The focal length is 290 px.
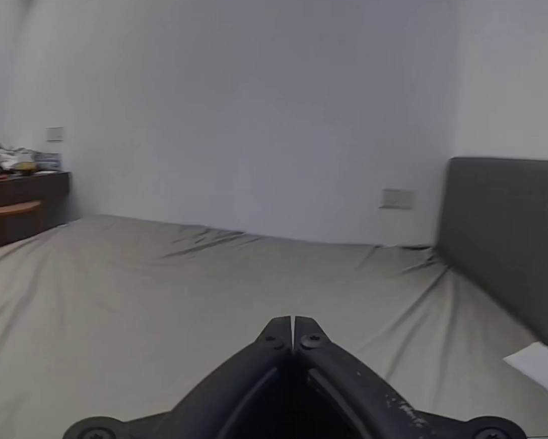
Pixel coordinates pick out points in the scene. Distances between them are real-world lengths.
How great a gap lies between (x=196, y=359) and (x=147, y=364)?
106mm

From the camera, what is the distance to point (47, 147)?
1568mm

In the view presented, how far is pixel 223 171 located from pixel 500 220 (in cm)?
127.2

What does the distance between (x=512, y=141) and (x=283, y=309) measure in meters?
1.010

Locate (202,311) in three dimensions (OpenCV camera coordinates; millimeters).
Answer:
(-199, 253, 751)

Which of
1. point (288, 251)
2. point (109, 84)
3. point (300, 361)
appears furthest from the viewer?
point (109, 84)

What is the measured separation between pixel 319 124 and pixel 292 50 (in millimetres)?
412

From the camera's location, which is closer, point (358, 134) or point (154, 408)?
point (154, 408)

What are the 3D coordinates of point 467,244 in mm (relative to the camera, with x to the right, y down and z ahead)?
(808, 123, 1017)

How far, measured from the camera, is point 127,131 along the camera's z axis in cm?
147.2

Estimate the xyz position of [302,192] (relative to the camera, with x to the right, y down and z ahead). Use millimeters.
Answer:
(145, -135, 1426)

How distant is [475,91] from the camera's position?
1.025 m

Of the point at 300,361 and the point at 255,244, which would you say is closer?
the point at 300,361

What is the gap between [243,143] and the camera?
140.9 cm

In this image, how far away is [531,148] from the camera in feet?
2.225

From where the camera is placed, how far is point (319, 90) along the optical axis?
4.281 ft

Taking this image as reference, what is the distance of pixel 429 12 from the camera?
3.669 feet

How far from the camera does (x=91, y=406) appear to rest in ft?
1.226

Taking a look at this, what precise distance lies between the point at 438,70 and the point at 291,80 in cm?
79.4

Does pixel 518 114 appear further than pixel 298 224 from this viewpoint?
No

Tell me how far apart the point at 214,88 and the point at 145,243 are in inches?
33.33

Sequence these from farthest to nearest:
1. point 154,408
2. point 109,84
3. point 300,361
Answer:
point 109,84, point 154,408, point 300,361

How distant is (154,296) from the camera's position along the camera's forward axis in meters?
0.797
